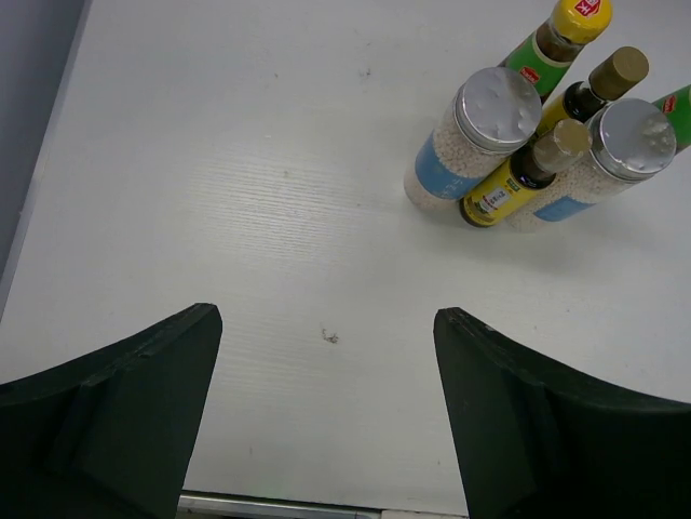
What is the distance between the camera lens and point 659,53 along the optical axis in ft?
1.56

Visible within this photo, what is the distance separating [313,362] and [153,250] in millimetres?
174

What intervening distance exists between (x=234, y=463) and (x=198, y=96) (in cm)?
33.8

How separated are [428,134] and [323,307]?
8.01 inches

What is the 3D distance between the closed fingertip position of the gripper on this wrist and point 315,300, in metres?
0.23

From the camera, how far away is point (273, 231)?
0.39m

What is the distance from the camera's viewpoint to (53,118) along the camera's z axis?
1.281 feet

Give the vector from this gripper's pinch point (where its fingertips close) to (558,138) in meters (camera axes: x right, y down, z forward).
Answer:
(0.145, -0.098, 0.118)

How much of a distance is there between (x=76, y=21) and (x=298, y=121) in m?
0.25

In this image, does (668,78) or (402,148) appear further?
(668,78)

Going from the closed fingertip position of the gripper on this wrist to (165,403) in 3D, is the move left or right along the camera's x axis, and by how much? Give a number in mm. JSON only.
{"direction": "left", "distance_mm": 38}

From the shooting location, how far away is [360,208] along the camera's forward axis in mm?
403

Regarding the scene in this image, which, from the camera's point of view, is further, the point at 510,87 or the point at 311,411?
the point at 311,411

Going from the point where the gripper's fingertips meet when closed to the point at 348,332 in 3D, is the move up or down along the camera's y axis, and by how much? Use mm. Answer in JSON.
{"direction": "down", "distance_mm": 42}

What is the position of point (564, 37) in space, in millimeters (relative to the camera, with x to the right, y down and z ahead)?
(137, -141, 256)

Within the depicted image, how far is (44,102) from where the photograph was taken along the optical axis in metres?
0.40

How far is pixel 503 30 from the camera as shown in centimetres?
45.9

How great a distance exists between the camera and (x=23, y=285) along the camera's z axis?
35.9cm

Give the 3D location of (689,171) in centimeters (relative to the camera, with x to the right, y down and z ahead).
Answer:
(37.6, -10.2, 45.0)

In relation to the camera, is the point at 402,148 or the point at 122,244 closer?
the point at 122,244

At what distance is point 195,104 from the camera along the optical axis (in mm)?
405

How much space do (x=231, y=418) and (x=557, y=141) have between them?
1.064 feet

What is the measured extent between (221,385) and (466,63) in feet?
1.33

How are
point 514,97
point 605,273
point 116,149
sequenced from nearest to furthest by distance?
point 514,97
point 116,149
point 605,273

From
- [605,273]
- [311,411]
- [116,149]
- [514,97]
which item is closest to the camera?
[514,97]

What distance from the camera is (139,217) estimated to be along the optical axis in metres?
0.38

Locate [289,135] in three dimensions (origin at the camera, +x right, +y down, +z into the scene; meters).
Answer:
(-0.050, -0.127, 0.409)
